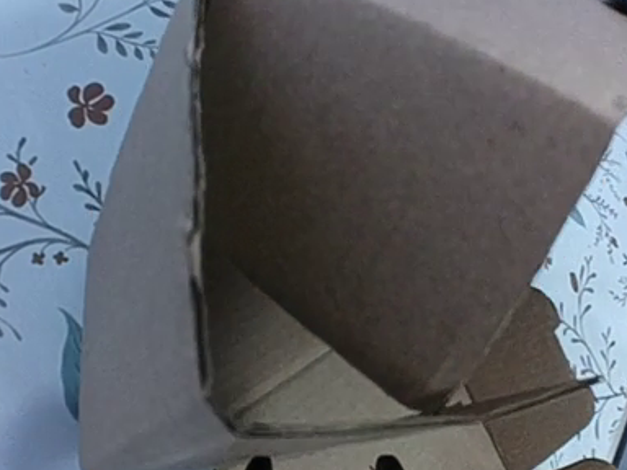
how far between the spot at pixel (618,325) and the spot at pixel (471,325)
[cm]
27.6 cm.

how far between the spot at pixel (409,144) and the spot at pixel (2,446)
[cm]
13.3 cm.

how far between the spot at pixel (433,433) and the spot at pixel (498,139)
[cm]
16.7 cm.

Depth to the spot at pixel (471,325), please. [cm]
6.2 cm.

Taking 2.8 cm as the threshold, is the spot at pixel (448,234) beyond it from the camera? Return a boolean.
True

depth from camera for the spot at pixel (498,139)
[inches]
2.1 in.

